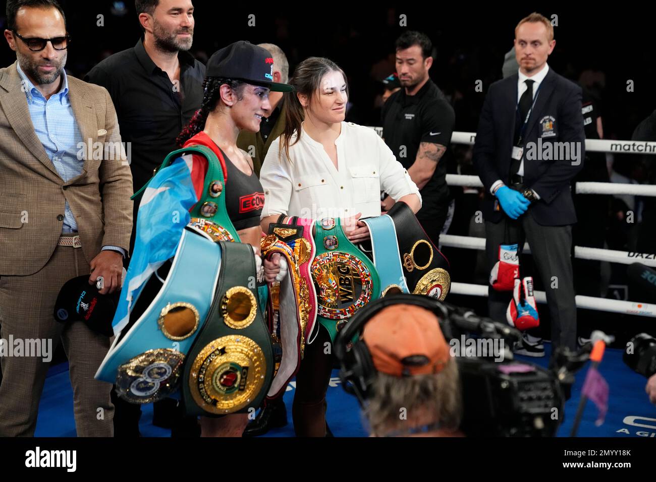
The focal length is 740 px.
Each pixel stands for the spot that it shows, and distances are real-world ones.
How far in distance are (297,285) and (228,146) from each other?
0.54 metres

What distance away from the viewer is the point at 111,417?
2.78 m

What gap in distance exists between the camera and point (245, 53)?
2.47 meters

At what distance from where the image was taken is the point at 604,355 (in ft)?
14.8

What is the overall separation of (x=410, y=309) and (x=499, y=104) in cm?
260

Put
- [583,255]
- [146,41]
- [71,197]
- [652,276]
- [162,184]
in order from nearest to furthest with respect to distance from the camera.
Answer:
[652,276] → [162,184] → [71,197] → [146,41] → [583,255]

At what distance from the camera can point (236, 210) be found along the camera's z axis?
246 cm

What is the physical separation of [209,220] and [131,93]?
117 centimetres

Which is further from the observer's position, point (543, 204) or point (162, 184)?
point (543, 204)

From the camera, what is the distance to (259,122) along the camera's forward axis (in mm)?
2559

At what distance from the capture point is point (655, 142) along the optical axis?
159 inches

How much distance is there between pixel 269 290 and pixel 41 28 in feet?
4.00

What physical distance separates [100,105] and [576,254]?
2.83m

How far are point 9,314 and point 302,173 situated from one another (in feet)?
3.92

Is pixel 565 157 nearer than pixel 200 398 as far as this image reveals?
No

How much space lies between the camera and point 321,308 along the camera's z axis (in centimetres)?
271

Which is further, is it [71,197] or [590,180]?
[590,180]

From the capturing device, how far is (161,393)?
2.20 m

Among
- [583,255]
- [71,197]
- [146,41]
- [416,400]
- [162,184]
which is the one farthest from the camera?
[583,255]

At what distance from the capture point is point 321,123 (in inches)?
114

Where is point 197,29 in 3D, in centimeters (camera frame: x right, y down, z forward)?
(-131, -212, 740)

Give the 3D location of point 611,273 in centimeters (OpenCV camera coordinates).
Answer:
(198, 22, 516)

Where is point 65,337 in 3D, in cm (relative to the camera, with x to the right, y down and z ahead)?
(-97, 36, 274)
